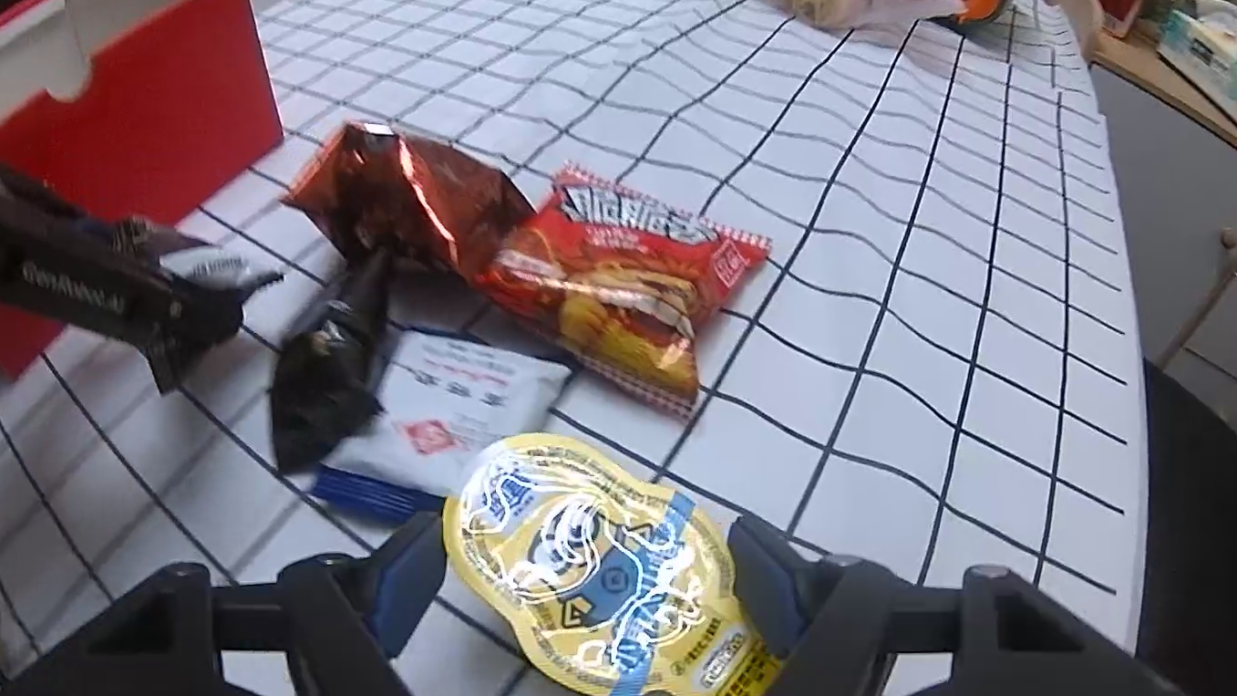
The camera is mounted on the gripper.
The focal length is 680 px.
Operator: Could you tell me whether the red chip bag at (616, 274) would fit into a gap 3 centimeters wide?
[1] Yes [2] No
Robot: [2]
Operator: i need the depth for the red chip bag at (616, 274)
[1] 23.7 centimeters [2] 11.8 centimeters [3] 47.4 centimeters
Robot: [1]
Operator: At what distance from the camera does the box at (126, 88) appear?
[1] 14.2 centimeters [2] 23.8 centimeters
Robot: [2]
Operator: Distance from the box at (126, 88) to the red chip bag at (616, 274)?
[1] 24.3 centimeters [2] 9.6 centimeters [3] 15.2 centimeters [4] 38.7 centimeters
Robot: [1]
